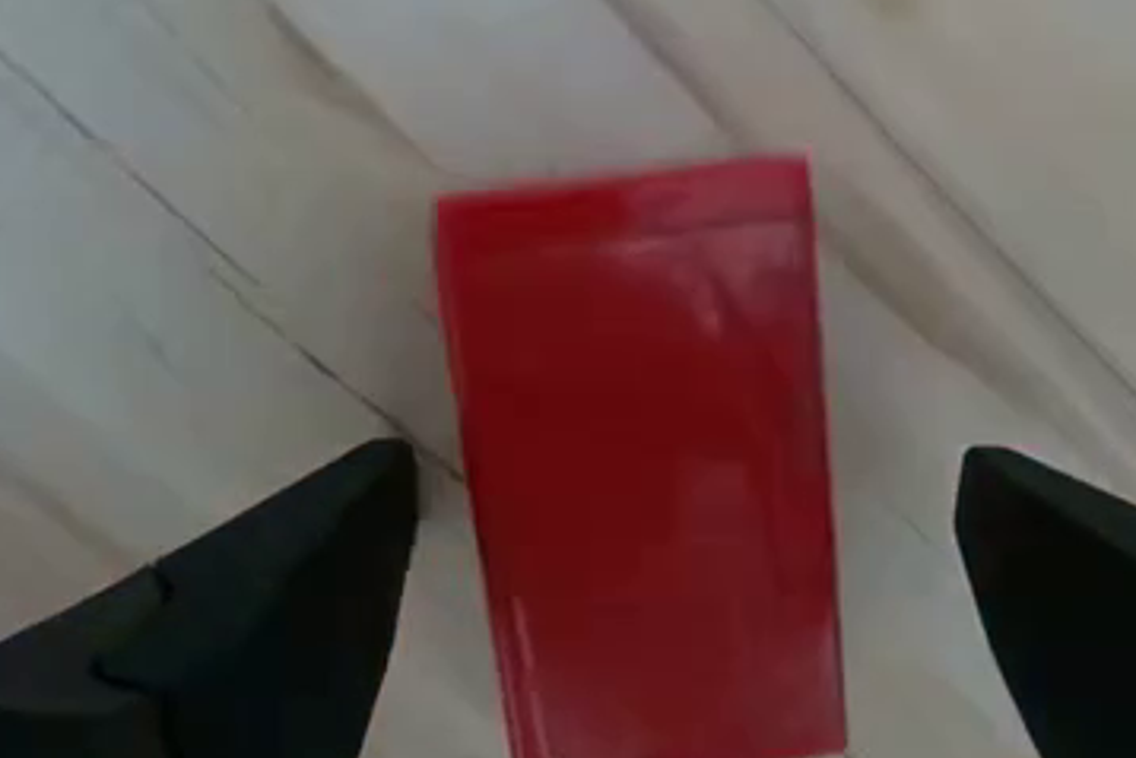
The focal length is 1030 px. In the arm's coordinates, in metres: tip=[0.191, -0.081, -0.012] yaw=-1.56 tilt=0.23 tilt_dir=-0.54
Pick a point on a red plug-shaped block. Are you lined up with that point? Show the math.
Red plug-shaped block: pixel (629, 283)
Going straight down, the gripper lands at: (689, 481)
Offset right in the picture ~ -0.008 m
Offset up in the picture ~ 0.022 m
Picture right, in the arm's axes = (cos(yaw), sin(yaw)) = (cos(-1.56), sin(-1.56)) = (0.011, -1.000)
Picture up, in the arm's axes = (-sin(yaw), cos(yaw)) = (1.000, 0.011)
Move = offset right * picture right + offset up * picture up = -0.008 * (0.011, -1.000) + 0.022 * (1.000, 0.011) = (0.022, 0.008) m
Goal = tip + move = (0.191, -0.081) + (0.022, 0.008) = (0.213, -0.073) m
Length of the move = sqrt(0.022**2 + 0.008**2) = 0.023 m
Lined up (within 0.02 m)? 0.023 >= 0.02, so no
